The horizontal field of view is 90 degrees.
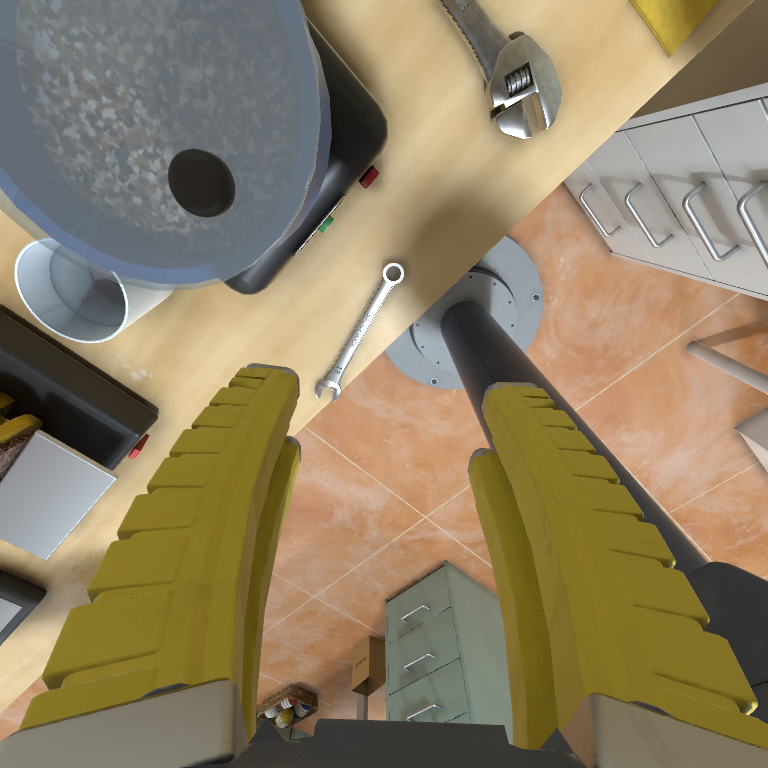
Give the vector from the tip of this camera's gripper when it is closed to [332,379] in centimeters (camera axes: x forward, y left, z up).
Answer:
(27.9, 5.9, 2.3)

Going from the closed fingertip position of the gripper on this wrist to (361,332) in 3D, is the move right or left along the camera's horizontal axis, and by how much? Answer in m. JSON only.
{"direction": "left", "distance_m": 0.025}

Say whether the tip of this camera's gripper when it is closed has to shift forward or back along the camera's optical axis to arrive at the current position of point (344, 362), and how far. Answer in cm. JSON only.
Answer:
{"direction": "forward", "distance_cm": 27.0}

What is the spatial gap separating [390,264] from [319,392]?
0.528 feet

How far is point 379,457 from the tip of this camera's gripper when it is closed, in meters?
1.437

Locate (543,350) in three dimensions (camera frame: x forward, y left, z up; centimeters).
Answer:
(134.9, -56.2, 11.8)

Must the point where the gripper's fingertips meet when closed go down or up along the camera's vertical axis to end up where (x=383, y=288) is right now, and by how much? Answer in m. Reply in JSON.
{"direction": "up", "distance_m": 0.112}

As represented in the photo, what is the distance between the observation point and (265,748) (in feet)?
0.149

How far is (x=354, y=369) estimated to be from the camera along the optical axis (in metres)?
0.426

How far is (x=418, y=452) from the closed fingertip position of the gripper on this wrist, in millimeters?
1431

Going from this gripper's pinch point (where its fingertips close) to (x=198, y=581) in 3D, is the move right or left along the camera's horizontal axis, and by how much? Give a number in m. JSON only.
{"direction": "left", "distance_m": 0.032}

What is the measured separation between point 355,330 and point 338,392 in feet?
0.251

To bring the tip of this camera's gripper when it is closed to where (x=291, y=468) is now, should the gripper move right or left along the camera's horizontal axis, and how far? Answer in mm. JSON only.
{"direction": "left", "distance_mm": 35}

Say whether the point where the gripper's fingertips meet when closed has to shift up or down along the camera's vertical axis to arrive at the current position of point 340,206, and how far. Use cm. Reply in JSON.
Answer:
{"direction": "up", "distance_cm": 18.0}

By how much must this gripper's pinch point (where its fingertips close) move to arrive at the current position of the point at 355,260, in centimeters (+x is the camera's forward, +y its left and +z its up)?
(22.7, 3.0, 13.8)

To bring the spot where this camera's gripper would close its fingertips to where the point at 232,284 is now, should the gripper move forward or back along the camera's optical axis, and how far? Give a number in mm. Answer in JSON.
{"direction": "forward", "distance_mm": 164}

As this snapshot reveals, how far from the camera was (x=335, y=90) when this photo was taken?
0.251m

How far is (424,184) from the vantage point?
0.343 m

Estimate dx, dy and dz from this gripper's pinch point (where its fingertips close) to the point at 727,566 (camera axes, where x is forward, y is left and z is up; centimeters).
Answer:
(11.7, -23.3, -10.7)
